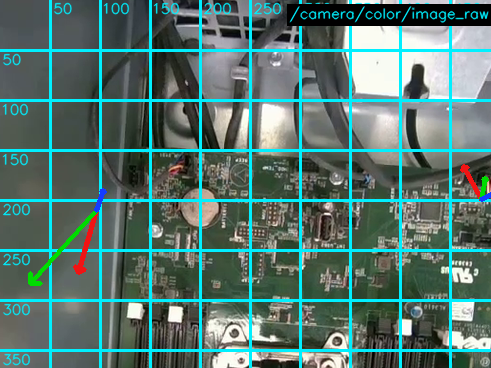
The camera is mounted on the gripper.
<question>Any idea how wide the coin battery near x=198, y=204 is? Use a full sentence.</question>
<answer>Side to side, the width of the coin battery near x=198, y=204 is about 0.020 metres.</answer>
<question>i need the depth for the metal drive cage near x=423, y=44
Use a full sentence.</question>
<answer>In this image, the depth of the metal drive cage near x=423, y=44 is roughly 0.118 metres.</answer>
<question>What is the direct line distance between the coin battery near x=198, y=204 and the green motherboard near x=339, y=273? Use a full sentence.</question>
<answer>As the crow flies, the coin battery near x=198, y=204 to the green motherboard near x=339, y=273 is 0.083 metres.</answer>
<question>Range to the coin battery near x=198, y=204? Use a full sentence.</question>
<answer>The distance between the lens and the coin battery near x=198, y=204 is 0.197 metres.</answer>
